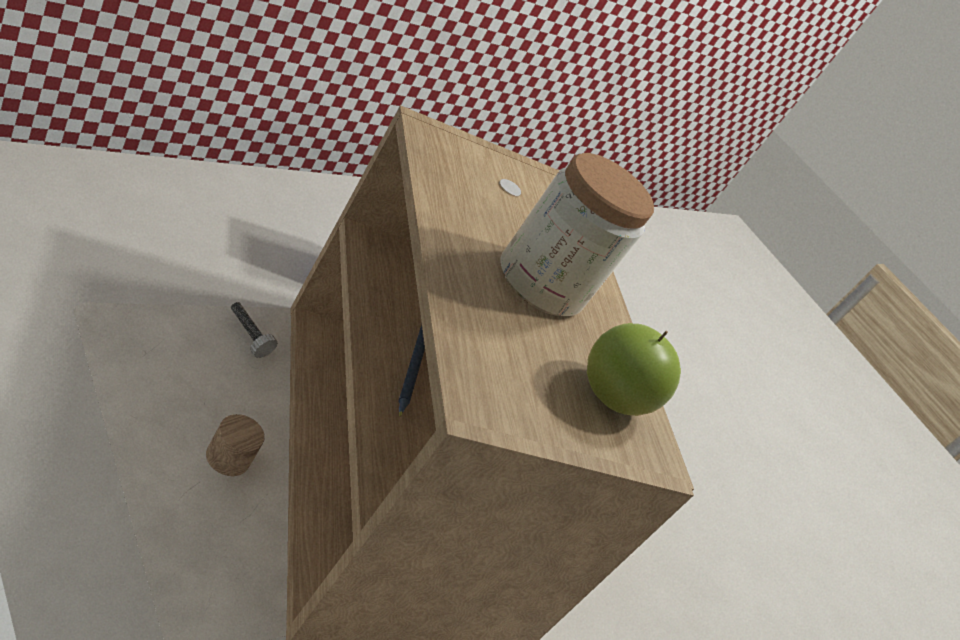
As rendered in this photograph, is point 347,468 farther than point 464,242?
Yes

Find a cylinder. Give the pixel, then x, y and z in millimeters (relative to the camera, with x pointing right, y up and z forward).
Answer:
(235,445), at (-223, -114, 842)

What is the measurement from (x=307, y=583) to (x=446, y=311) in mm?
286

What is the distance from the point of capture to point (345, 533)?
868 millimetres

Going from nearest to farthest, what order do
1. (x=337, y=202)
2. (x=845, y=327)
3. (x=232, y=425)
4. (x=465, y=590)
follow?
(x=465, y=590) → (x=232, y=425) → (x=337, y=202) → (x=845, y=327)

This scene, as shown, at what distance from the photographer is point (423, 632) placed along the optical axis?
0.79 meters

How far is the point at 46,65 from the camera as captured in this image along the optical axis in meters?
1.07

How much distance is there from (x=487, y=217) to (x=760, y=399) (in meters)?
0.81

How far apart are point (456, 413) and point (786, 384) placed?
1081 mm

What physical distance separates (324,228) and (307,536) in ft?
1.61

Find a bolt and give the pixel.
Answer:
[259,339]

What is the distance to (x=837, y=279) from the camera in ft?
14.35

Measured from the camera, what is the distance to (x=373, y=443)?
0.77 meters

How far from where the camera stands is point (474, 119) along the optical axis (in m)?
1.49

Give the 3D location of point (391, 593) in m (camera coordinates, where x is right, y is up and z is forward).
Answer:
(-0.071, -0.218, 0.738)

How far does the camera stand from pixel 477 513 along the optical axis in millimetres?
679

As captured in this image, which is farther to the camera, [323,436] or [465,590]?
[323,436]

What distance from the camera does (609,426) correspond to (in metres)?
0.71

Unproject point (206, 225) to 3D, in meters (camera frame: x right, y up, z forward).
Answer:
(-0.326, 0.112, 1.101)
